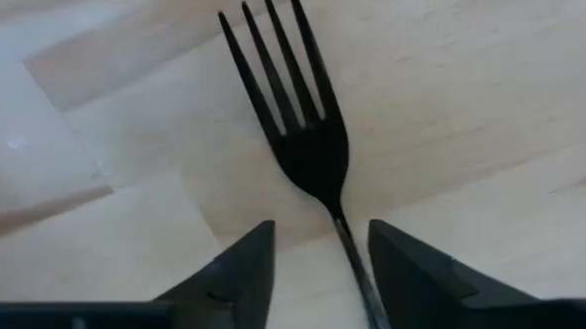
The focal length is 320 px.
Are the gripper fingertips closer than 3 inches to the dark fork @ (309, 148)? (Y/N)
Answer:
Y
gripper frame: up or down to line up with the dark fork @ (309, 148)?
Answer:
up
